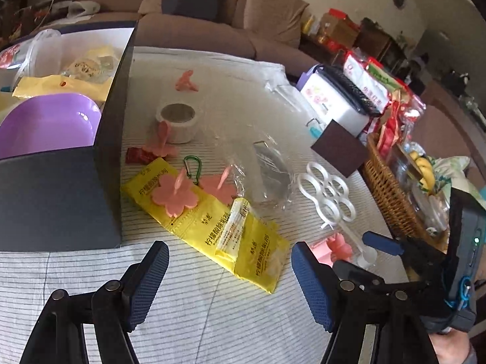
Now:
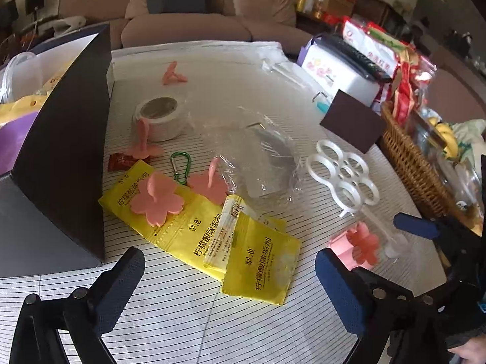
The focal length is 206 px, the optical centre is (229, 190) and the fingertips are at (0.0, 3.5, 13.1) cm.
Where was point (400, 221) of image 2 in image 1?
[367, 237]
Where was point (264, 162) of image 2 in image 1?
[266, 175]
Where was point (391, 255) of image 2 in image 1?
[362, 264]
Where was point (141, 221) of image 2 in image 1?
[160, 211]
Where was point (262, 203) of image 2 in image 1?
[262, 207]
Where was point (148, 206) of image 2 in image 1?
[168, 199]
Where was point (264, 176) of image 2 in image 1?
[265, 186]
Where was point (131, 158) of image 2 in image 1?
[150, 154]
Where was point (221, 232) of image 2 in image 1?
[232, 226]
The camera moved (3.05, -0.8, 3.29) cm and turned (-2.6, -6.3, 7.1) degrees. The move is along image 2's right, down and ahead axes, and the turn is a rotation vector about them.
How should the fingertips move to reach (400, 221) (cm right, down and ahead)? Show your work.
In image 1: (367, 237)
Lens distortion: too large to triangulate
Depth by eye ≈ 16.5 cm
Right of the camera ≈ 18.7 cm
Down from the camera ≈ 3.4 cm
Offset = (right, down, depth) − fingertips = (18.7, 3.4, 16.5) − (0.0, 3.5, 13.1) = (18.7, -0.1, 3.4) cm
Between the fingers? no
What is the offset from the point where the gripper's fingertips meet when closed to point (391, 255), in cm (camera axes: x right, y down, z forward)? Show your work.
In image 1: (362, 264)
Lens distortion: too large to triangulate
Depth by eye ≈ 18.0 cm
Right of the camera ≈ 19.4 cm
Down from the camera ≈ 7.8 cm
Offset = (right, down, depth) − fingertips = (19.4, 7.8, 18.0) − (0.0, 3.5, 13.1) = (19.4, 4.3, 4.9) cm
Between the fingers? no
